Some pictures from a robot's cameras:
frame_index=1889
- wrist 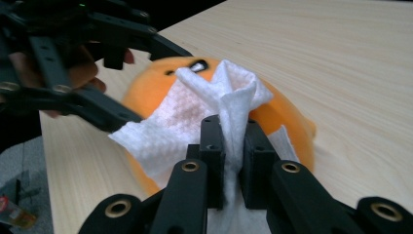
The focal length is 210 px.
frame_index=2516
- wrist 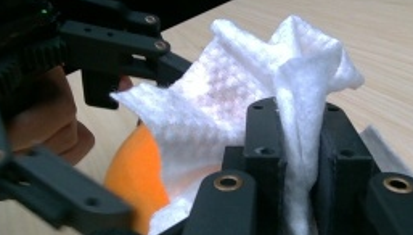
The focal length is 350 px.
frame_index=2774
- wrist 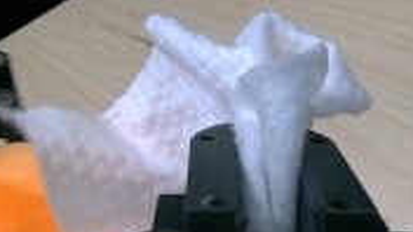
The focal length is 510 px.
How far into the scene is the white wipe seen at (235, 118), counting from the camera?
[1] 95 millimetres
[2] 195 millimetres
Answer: 1
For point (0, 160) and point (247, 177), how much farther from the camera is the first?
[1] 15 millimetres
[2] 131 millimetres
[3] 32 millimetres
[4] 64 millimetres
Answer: 4
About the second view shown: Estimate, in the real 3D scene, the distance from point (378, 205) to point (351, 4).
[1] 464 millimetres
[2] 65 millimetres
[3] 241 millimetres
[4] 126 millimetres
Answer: 1
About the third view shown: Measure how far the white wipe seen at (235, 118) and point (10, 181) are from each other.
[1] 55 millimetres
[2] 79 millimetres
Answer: 2
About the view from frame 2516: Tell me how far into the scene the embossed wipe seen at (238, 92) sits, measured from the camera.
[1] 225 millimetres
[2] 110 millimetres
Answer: 2
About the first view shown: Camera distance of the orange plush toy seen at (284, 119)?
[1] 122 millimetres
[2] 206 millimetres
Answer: 1
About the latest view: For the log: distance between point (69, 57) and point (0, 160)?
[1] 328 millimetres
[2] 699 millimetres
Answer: 1
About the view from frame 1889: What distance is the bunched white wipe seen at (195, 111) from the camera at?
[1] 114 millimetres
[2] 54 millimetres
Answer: 1
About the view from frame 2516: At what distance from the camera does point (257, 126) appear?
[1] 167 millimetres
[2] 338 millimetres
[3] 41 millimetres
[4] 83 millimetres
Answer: 4
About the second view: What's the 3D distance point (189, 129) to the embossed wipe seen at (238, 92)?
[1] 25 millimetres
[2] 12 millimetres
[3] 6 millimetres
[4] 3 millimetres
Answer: 1
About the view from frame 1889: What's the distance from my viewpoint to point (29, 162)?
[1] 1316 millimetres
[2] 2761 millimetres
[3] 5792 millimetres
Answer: 1
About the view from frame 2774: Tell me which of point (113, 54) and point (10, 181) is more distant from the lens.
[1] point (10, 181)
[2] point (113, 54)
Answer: 2
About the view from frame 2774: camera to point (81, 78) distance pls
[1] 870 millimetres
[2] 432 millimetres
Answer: 2
